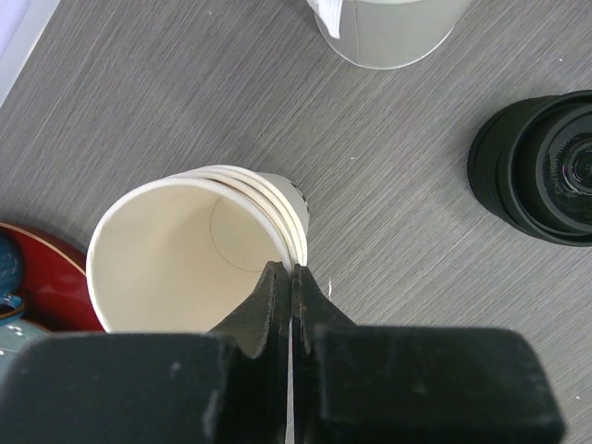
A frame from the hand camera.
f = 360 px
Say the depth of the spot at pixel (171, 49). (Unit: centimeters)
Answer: About 28.7cm
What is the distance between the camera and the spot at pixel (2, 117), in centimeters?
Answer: About 32.6cm
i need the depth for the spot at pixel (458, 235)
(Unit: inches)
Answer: About 11.0in
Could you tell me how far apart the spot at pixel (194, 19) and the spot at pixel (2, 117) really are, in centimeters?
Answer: About 20.3cm
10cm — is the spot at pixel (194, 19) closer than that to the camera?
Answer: No
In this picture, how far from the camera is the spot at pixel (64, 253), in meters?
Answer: About 0.314m
